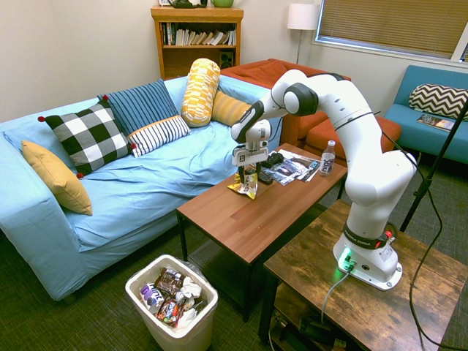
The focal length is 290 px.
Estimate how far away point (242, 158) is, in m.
1.361
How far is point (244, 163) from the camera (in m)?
1.377
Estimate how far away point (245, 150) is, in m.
1.358
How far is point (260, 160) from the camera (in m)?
1.432
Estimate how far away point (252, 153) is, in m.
1.391
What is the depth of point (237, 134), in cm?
121.0
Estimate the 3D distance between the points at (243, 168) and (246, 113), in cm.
32.4
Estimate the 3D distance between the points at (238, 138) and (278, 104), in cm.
24.8
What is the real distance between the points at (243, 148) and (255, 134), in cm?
15.2
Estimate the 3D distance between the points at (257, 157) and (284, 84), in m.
0.489
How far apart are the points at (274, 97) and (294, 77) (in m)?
0.108
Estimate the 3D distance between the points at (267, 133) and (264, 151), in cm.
18.9
